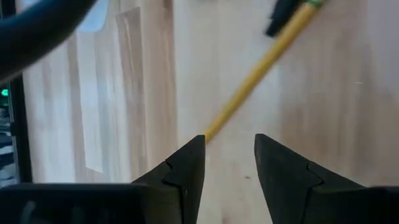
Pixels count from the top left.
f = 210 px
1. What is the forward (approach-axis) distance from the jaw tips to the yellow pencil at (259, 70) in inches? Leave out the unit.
1.9
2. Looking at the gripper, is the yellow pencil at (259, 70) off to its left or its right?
right
